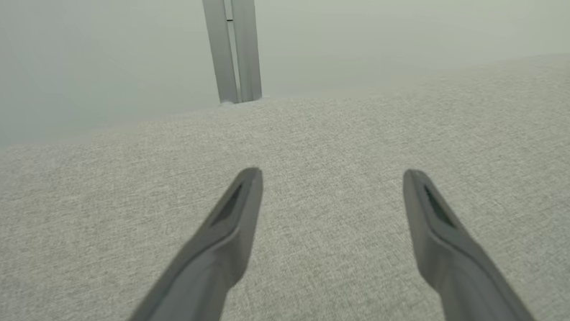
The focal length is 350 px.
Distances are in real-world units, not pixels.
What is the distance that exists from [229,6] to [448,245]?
580 millimetres

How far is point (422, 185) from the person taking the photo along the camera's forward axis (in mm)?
95

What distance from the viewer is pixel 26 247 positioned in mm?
187

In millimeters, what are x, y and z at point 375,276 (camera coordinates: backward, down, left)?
(-157, 53, -41)

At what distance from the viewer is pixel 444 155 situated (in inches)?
9.19

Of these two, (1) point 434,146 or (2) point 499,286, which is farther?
(1) point 434,146

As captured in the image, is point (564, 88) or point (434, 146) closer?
point (434, 146)

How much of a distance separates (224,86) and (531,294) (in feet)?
1.884

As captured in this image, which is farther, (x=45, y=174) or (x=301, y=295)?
(x=45, y=174)

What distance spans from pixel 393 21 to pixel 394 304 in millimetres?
642

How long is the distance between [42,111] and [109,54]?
136 mm

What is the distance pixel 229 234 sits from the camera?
8.3cm

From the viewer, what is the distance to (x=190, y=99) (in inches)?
24.94

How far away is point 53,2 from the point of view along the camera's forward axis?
1.654ft

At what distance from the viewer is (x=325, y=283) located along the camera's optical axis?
0.510 ft

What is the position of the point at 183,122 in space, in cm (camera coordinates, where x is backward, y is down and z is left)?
(-31.4, -3.3, 8.6)

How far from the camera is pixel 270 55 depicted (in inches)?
24.80

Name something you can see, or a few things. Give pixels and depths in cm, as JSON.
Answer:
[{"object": "metal post", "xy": [227, 7], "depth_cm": 57.5}]
